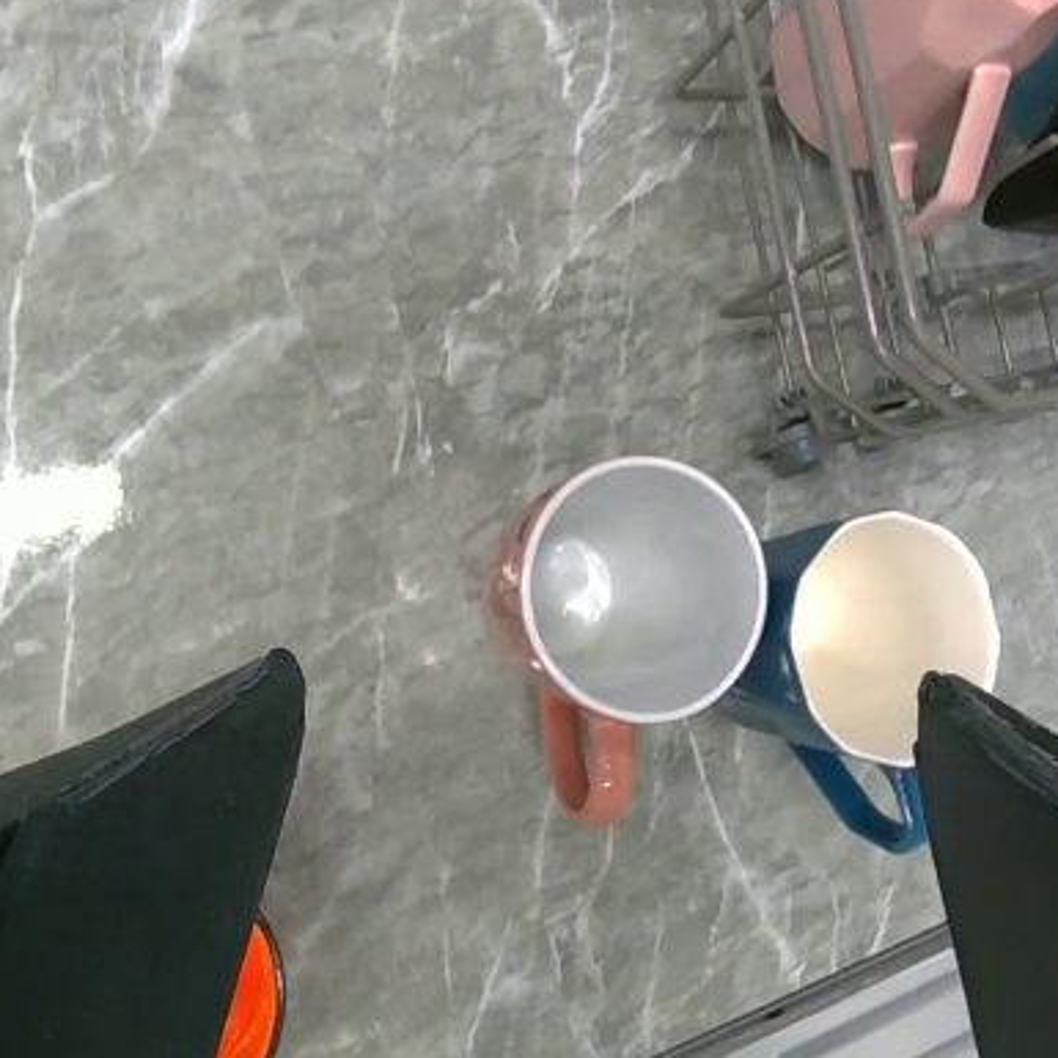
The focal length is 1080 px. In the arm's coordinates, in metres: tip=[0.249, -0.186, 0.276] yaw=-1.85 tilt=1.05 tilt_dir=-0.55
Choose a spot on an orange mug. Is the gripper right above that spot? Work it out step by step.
Orange mug: pixel (627, 583)
Going straight down, the gripper lands at: (328, 680)
Gap right in the picture ≈ 0.107 m
Gap up in the picture ≈ 0.039 m
Picture right, in the arm's axes = (cos(yaw), sin(yaw)) = (cos(-1.85), sin(-1.85)) = (-0.276, -0.961)
Picture up, in the arm's axes = (-sin(yaw), cos(yaw)) = (0.961, -0.276)
Move = gap right × picture right + gap up × picture up = 0.107 × (-0.276, -0.961) + 0.039 × (0.961, -0.276) = (0.008, -0.114) m
New position = tip + move = (0.249, -0.186) + (0.008, -0.114) = (0.257, -0.300) m
Length of the move = √(0.008² + (-0.114)²) = 0.114 m
Lined up (within 0.02 m)? 0.114 ≥ 0.02, so no
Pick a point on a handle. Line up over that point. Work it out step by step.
Handle: pixel (589, 748)
Going straight down, the gripper lands at: (328, 680)
Gap right in the picture ≈ 0.077 m
Gap up in the picture ≈ -0.022 m
Picture right, in the arm's axes = (cos(yaw), sin(yaw)) = (cos(-1.85), sin(-1.85)) = (-0.276, -0.961)
Picture up, in the arm's axes = (-sin(yaw), cos(yaw)) = (0.961, -0.276)
Move = gap right × picture right + gap up × picture up = 0.077 × (-0.276, -0.961) + (-0.022) × (0.961, -0.276) = (-0.042, -0.068) m
New position = tip + move = (0.249, -0.186) + (-0.042, -0.068) = (0.207, -0.254) m
Length of the move = √((-0.042)² + (-0.068)²) = 0.080 m
Lined up already (within 0.02 m)? 0.080 ≥ 0.02, so no
